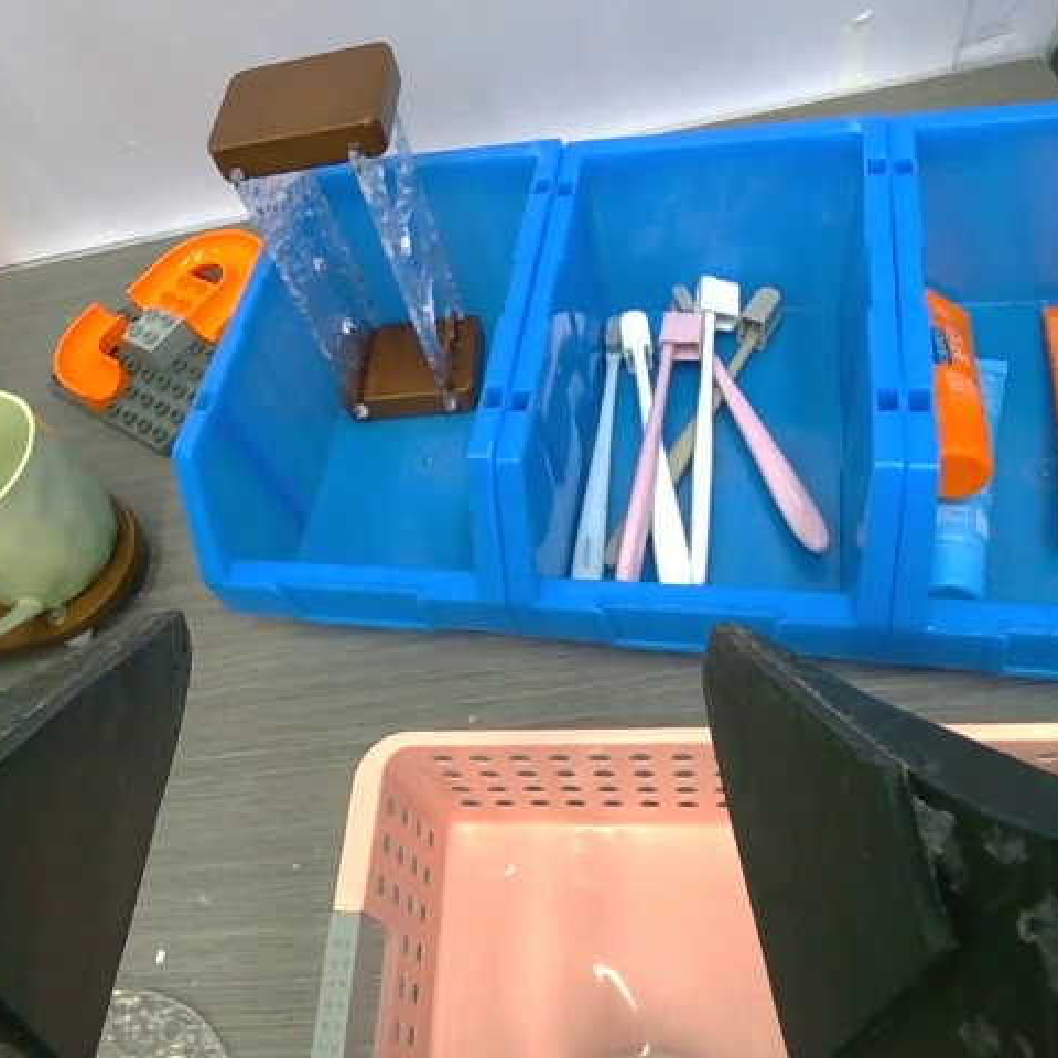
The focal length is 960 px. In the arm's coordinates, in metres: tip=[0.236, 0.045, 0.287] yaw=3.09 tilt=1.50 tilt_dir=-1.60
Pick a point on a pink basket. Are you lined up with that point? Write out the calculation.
Pink basket: at (538, 931)
Spot straight below the gripper: (632, 973)
Offset right in the picture ≈ -0.037 m
Offset up in the picture ≈ 0.017 m
Picture right, in the arm's axes = (cos(yaw), sin(yaw)) = (cos(3.09), sin(3.09)) = (-0.999, 0.052)
Picture up, in the arm's axes = (-sin(yaw), cos(yaw)) = (-0.052, -0.999)
Move = offset right × picture right + offset up × picture up = -0.037 × (-0.999, 0.052) + 0.017 × (-0.052, -0.999) = (0.036, -0.019) m
New position = tip + move = (0.236, 0.045) + (0.036, -0.019) = (0.272, 0.026) m
Length of the move = √(0.036² + (-0.019)²) = 0.041 m
Lined up (within 0.02 m)? 0.041 ≥ 0.02, so no
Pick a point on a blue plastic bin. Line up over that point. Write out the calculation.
Blue plastic bin: at (1052, 197)
Spot straight below the gripper: (632, 973)
Offset right in the picture ≈ 0.233 m
Offset up in the picture ≈ 0.311 m
Picture right, in the arm's axes = (cos(yaw), sin(yaw)) = (cos(3.09), sin(3.09)) = (-0.999, 0.052)
Picture up, in the arm's axes = (-sin(yaw), cos(yaw)) = (-0.052, -0.999)
Move = offset right × picture right + offset up × picture up = 0.233 × (-0.999, 0.052) + 0.311 × (-0.052, -0.999) = (-0.249, -0.299) m
New position = tip + move = (0.236, 0.045) + (-0.249, -0.299) = (-0.013, -0.254) m
Length of the move = √((-0.249)² + (-0.299)²) = 0.389 m
Lined up to begin with (within 0.02 m)? 0.389 ≥ 0.02, so no
